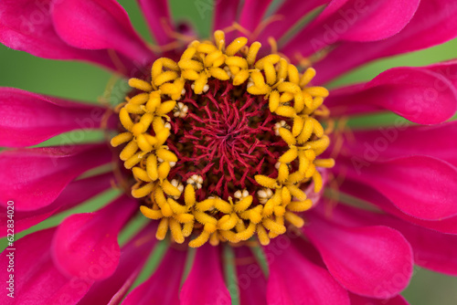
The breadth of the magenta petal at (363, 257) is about 0.7 centimetres.
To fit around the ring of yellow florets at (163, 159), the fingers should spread 2.2 centimetres.
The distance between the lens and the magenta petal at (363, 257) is 8.5 centimetres.
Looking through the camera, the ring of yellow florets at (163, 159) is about 8.6 centimetres away.
